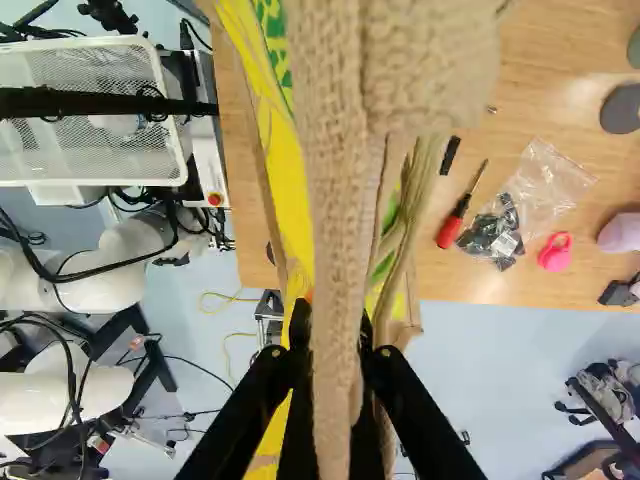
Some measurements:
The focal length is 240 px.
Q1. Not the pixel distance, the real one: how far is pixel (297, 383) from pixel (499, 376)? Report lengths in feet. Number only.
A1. 7.7

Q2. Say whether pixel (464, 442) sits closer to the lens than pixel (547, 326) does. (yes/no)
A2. No.

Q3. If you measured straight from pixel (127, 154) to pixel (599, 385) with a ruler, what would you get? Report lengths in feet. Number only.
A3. 9.5

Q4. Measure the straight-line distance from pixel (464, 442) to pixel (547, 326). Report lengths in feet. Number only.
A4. 4.9

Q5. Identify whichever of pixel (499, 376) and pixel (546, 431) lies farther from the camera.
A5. pixel (546, 431)

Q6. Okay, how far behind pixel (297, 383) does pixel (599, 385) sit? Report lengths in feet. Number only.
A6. 5.1

